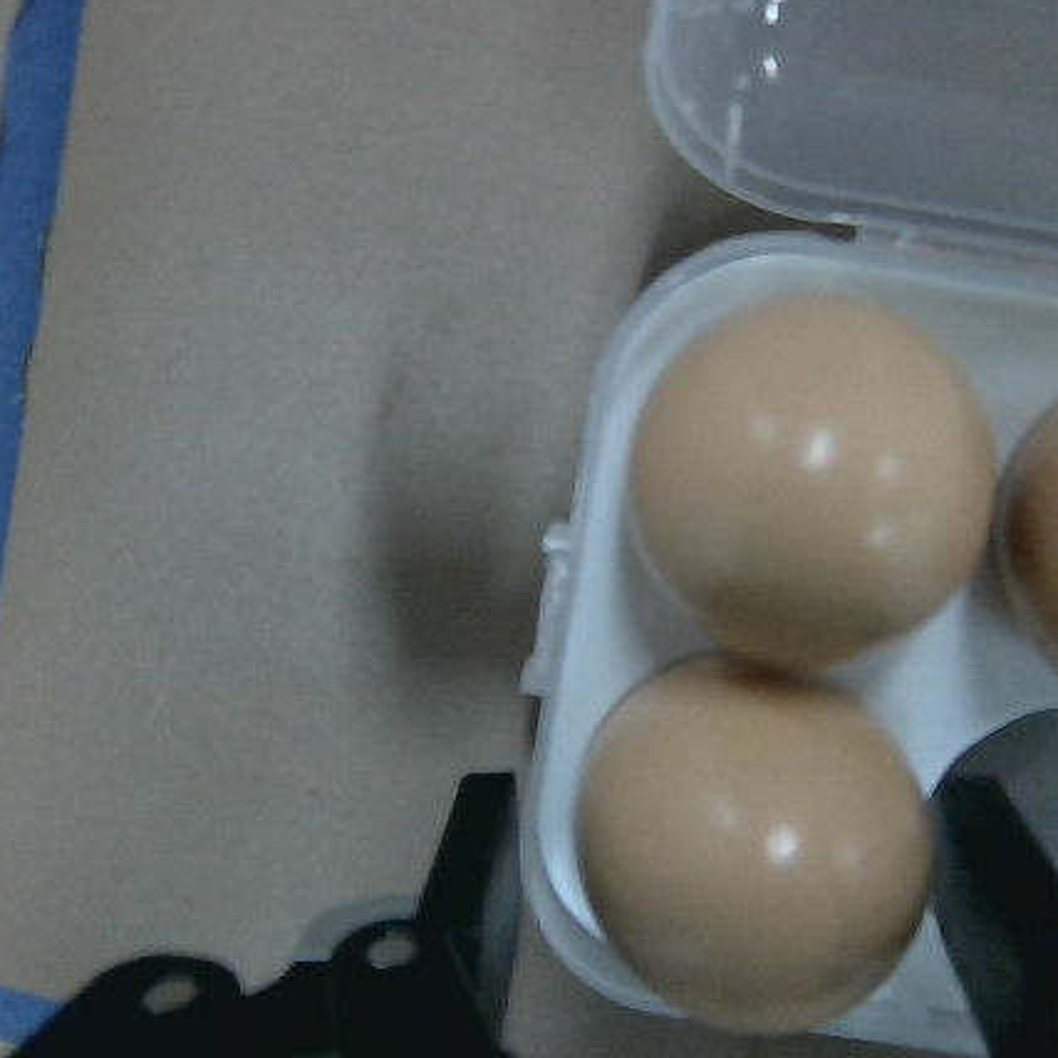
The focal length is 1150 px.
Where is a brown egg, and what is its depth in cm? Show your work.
Pixel: (754, 846)
Endpoints: (580, 800), (926, 899)
Apparent size = √((926 - 580)² + (899 - 800)²) = 360 px
Real size ≈ 4.3 cm
Depth = focal length · real size / apparent size = 1150 · 4.3 / 360 = 13.7 cm
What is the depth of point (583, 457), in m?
0.167
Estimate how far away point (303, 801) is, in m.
0.191
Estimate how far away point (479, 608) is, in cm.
18.5
